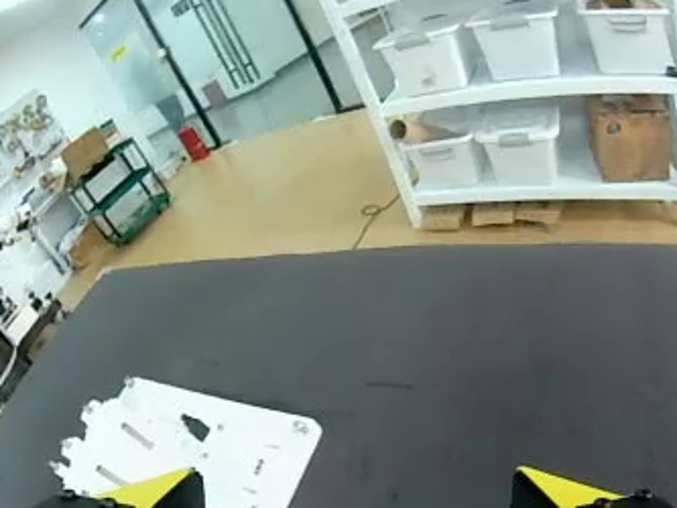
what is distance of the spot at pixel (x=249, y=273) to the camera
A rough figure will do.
approx. 23 inches

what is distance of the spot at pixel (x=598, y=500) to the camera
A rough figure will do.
approx. 3 inches

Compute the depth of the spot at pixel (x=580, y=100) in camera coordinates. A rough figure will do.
approx. 55 inches

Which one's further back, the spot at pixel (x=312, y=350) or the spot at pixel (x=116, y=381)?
the spot at pixel (x=116, y=381)

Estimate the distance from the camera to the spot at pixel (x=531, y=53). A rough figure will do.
approx. 44 inches

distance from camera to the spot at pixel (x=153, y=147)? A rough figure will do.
approx. 160 inches

